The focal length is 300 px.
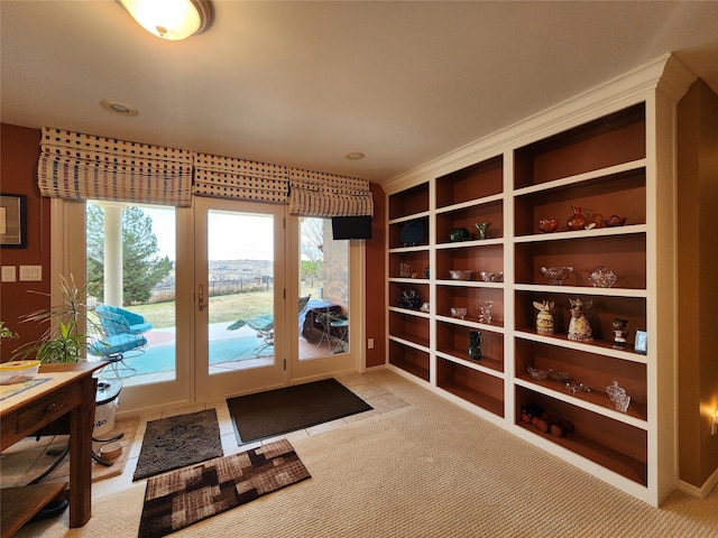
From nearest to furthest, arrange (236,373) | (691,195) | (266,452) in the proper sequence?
1. (691,195)
2. (266,452)
3. (236,373)

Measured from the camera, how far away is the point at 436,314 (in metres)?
3.06

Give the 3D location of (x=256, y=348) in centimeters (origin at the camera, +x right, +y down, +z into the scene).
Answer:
(-109, 84, 318)

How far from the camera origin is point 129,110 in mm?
2006

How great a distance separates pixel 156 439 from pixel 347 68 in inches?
112

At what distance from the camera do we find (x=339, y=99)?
1891mm

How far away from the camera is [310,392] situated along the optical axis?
3.10 metres

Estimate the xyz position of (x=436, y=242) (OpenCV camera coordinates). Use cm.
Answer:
(80, -27, 306)

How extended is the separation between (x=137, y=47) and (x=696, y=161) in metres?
2.99

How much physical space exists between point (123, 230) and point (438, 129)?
2.81 m

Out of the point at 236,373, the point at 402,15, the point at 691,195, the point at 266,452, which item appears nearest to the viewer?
the point at 402,15

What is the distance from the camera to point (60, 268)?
2.37 m

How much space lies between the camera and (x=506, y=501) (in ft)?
5.45

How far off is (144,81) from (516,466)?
327 cm

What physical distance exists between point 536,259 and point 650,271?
0.82 m

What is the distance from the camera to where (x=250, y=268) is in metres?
3.12

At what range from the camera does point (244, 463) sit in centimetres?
198

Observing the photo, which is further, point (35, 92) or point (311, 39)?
point (35, 92)

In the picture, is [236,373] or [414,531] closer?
[414,531]

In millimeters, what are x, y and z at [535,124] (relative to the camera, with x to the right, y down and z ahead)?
(1262, -1030, 2133)

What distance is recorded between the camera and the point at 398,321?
384 cm

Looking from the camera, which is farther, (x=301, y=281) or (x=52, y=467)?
(x=301, y=281)

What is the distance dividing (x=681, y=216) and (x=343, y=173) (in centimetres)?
272
